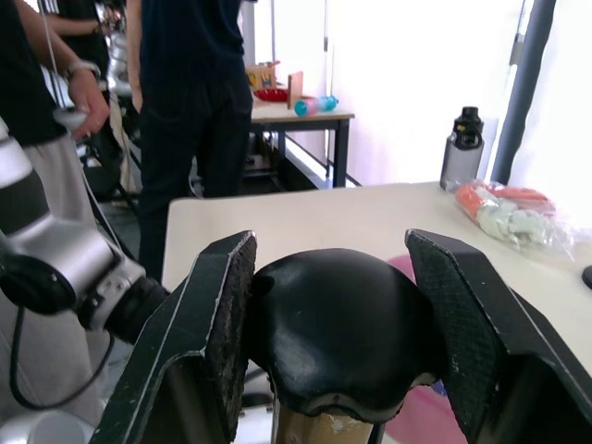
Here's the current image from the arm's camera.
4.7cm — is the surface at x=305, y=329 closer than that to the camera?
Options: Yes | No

No

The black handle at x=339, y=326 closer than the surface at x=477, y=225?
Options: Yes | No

Yes

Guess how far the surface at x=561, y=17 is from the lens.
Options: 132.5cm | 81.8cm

81.8cm

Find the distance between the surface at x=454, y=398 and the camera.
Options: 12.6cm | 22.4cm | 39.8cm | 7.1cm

7.1cm

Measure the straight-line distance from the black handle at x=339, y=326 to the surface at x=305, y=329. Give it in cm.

0.7cm

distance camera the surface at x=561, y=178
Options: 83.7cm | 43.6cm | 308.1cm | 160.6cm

83.7cm

